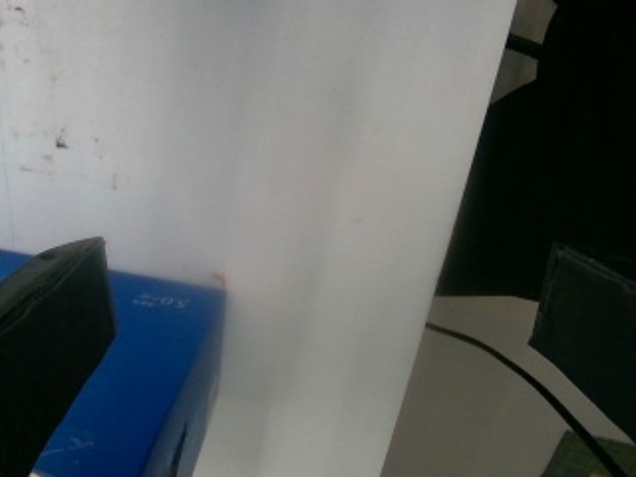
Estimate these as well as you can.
Estimate how far from the lens pixel <82, 203> is. Answer in a sentence. It's roughly 27.9 cm from the lens.
Can you tell how far pixel <169, 452> is from the camera? Tell me briefly. 19.4 cm, roughly.
Pixel <432, 173> closer than pixel <307, 382>? yes
What distance is pixel <102, 70> from the camera at? Tell me briefly. 25.0 cm from the camera.
